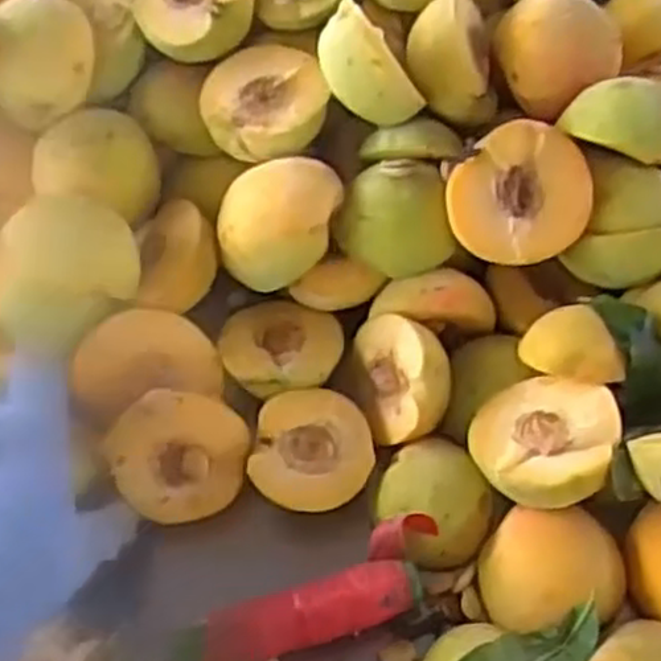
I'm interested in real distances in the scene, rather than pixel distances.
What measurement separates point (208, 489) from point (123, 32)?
8.85 inches

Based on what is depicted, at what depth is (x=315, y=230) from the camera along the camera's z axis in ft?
1.411

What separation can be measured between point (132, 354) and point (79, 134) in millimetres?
108

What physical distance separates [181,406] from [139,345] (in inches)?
1.39

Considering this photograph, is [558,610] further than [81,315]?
No

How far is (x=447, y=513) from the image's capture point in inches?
15.85

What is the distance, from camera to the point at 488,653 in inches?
14.63

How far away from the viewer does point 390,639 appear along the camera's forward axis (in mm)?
403

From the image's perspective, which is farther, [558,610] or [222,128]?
[222,128]

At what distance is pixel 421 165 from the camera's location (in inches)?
17.04

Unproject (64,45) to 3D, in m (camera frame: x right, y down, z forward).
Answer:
(-0.124, -0.133, 0.463)

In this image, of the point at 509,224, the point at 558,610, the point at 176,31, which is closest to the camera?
the point at 558,610

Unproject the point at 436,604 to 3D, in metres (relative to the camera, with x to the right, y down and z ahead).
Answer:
(0.046, 0.118, 0.404)

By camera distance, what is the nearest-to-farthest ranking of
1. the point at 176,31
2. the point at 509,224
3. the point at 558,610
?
the point at 558,610 → the point at 509,224 → the point at 176,31

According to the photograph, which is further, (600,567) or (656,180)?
(656,180)

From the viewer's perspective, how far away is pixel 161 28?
47.0cm

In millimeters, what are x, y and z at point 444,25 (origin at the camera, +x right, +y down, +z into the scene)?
(52, -139, 443)

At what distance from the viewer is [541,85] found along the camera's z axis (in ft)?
1.486

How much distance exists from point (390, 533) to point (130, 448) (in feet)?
0.394

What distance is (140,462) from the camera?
0.422 m

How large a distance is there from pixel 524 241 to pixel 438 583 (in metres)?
0.155

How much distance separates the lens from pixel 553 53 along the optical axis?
0.448 meters

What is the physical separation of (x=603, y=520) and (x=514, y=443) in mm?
49
